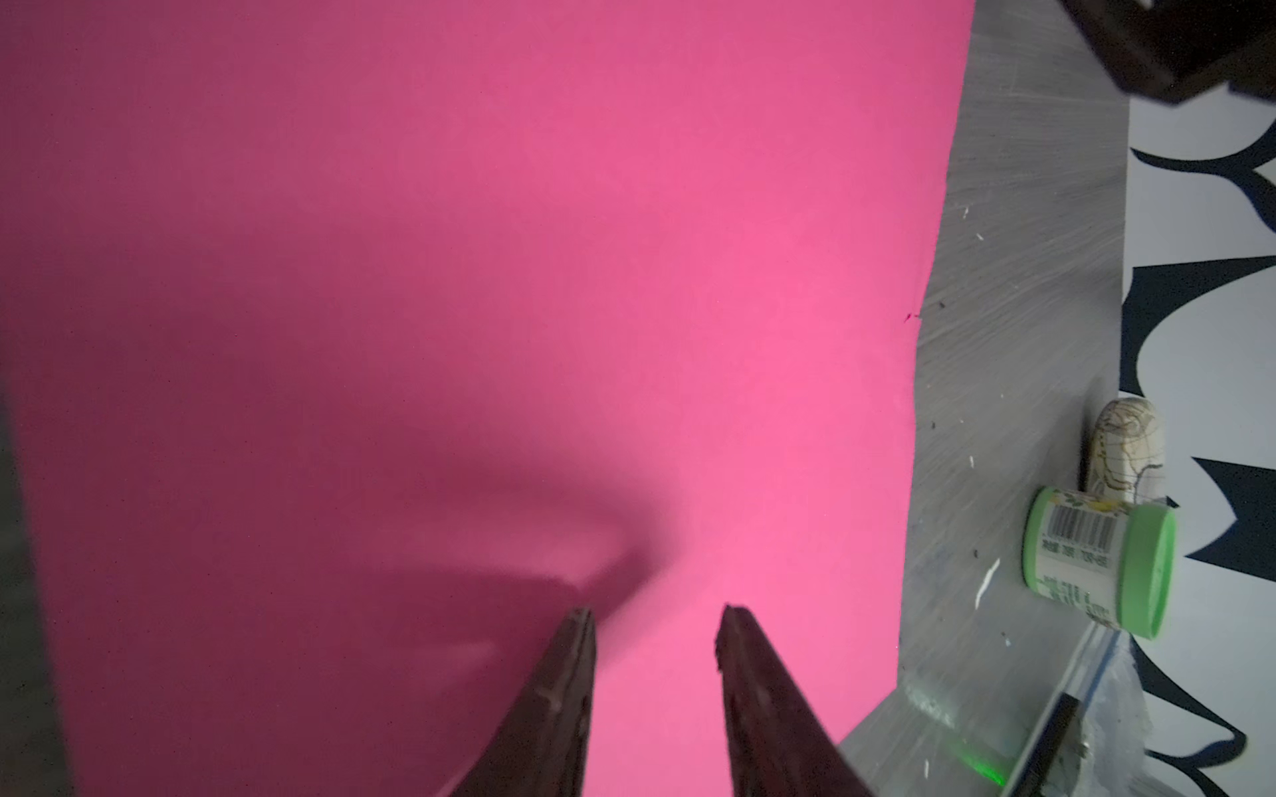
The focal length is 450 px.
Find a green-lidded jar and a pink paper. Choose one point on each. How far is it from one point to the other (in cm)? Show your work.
Green-lidded jar: pixel (1096, 546), depth ≈ 24.4 cm
Pink paper: pixel (462, 289), depth ≈ 7.3 cm
Offset across the image ≈ 29.3 cm
Depth offset = 24.4 - 7.3 = 17.1 cm
Straight-line distance = sqrt(offset across the image^2 + depth offset^2) = sqrt(29.3^2 + 17.1^2) = 33.9 cm
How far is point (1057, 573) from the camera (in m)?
0.256
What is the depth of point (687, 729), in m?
0.112
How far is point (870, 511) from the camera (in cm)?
14.9
